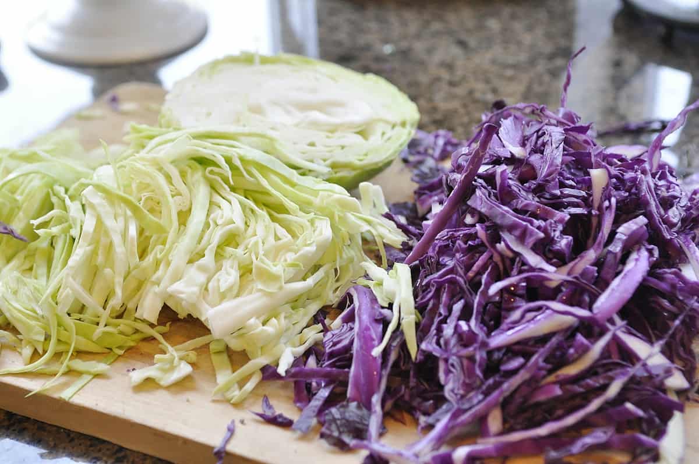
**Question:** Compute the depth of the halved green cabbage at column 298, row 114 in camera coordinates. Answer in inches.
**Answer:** 25.1 in

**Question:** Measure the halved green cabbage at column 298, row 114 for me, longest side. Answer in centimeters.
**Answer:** 15.0 cm

